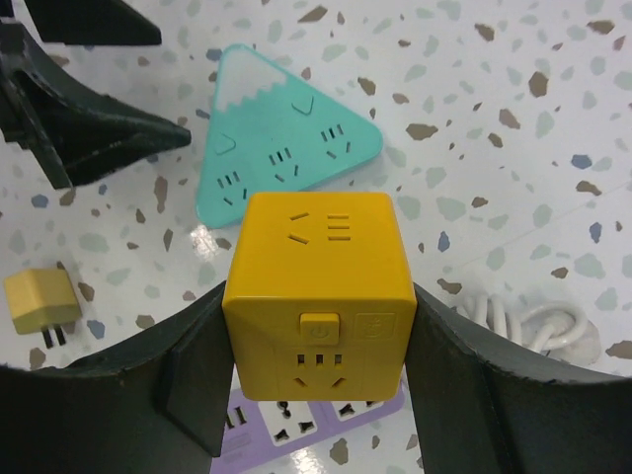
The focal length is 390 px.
Tell me the distance between the camera and the spot at pixel column 585, row 155.
30.5 centimetres
How far is the spot at pixel column 266, row 265 from me, looking through this camera?
12.2 centimetres
Has the spot at pixel column 109, row 434 got more than 11 centimetres of space between it and the camera? Reply YES or NO.
NO
The spot at pixel column 36, row 258 further away than the spot at pixel column 244, row 90? Reply YES or NO.
YES
whats closer to the camera the spot at pixel column 300, row 221 or the spot at pixel column 420, row 65
the spot at pixel column 300, row 221
Not the pixel distance, the real one: how far is the spot at pixel column 420, row 65 from the spot at pixel column 244, row 90?
14.7 centimetres
